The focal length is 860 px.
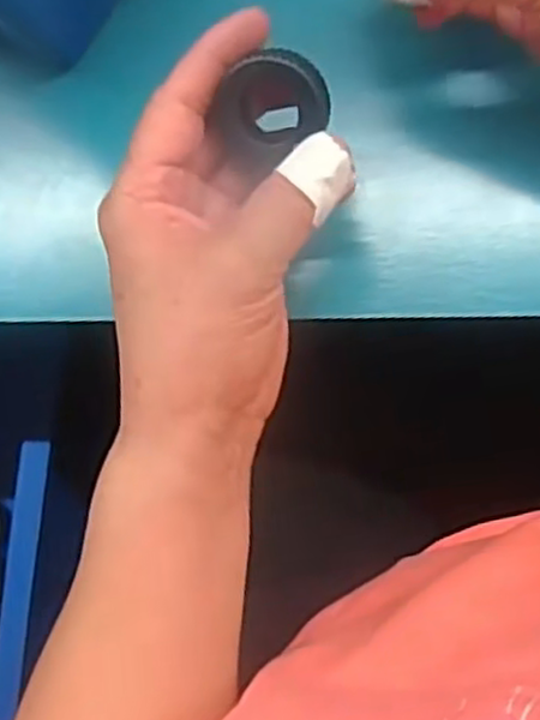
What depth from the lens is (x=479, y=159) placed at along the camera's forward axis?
383 millimetres

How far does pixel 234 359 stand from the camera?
0.889 ft

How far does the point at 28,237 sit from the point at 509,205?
0.667ft

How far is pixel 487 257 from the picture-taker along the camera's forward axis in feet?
1.131

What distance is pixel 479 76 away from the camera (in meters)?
0.377

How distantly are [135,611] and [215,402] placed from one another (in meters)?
0.076

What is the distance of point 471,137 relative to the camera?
383 millimetres

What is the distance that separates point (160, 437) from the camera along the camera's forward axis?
0.907 ft

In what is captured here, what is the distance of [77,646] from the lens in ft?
0.968

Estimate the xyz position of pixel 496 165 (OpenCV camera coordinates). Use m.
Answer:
(0.100, -0.086, 0.380)

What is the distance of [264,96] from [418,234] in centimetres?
8.3

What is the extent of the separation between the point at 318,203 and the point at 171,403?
8.1cm

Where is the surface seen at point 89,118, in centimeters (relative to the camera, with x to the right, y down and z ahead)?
(-7.9, -10.7, 38.5)

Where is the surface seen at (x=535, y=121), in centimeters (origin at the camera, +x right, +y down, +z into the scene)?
(11.4, -10.2, 36.9)

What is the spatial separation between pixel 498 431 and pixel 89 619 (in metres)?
0.341

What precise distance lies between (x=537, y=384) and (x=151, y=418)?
348mm

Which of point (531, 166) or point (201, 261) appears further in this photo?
point (531, 166)

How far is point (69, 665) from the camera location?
296mm

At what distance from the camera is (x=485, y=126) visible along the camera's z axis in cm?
37.9
